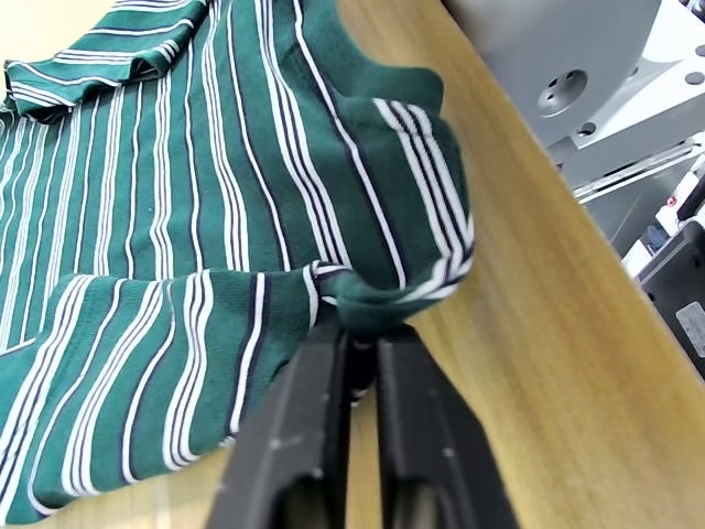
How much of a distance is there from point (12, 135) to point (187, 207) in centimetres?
20.5

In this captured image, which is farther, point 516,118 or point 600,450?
point 516,118

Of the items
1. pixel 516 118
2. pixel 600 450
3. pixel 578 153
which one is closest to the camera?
pixel 600 450

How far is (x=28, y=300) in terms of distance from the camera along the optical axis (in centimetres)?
17.8

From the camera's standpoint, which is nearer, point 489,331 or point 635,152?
point 489,331

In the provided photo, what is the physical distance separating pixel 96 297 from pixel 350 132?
12.5 cm

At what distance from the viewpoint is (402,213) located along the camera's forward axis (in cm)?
10.4

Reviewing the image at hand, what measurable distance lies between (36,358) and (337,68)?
17.2cm

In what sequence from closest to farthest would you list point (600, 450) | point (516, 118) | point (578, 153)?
1. point (600, 450)
2. point (516, 118)
3. point (578, 153)

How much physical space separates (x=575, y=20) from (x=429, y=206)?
12.2 centimetres

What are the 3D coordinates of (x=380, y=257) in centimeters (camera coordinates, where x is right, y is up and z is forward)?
(0.8, 0.9, 10.4)

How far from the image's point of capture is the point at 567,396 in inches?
3.54

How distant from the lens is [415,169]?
104 mm

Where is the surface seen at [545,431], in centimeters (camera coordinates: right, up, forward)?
(5.1, -3.9, 9.0)

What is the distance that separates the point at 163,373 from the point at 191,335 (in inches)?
0.62

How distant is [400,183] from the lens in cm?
10.5

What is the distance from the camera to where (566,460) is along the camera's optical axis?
0.284ft

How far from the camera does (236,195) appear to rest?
0.450 feet

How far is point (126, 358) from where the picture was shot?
0.119 m

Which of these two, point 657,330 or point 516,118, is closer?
point 657,330

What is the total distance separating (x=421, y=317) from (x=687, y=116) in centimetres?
25.3

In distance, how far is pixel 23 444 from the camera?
5.18 inches

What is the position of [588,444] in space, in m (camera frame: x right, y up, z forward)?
(0.060, -0.041, 0.086)
